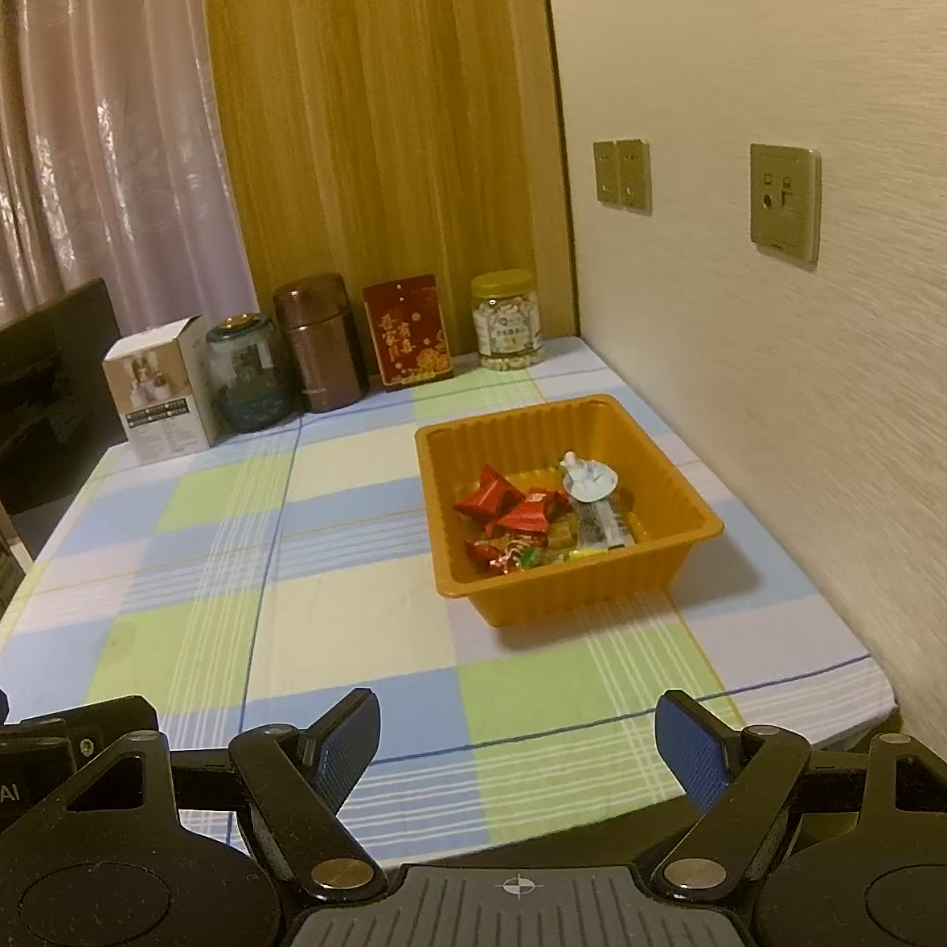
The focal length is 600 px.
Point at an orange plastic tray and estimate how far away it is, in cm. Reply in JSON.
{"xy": [526, 440], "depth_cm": 62.6}
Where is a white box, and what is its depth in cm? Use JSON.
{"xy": [155, 371], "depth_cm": 71.8}
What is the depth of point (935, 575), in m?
0.313
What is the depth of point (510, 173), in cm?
78.5
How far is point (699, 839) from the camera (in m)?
0.064
